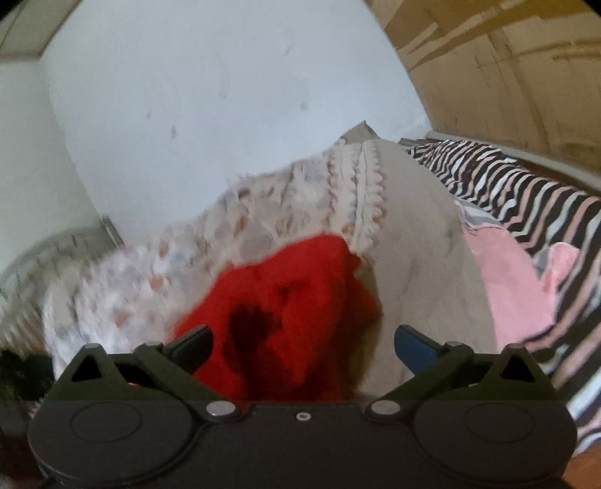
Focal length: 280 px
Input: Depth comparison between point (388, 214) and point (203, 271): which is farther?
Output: Point (203, 271).
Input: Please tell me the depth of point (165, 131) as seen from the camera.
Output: Roughly 58.0 inches.
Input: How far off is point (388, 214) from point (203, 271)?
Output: Roughly 16.7 inches.
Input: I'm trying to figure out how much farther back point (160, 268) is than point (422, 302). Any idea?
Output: Roughly 20.8 inches.
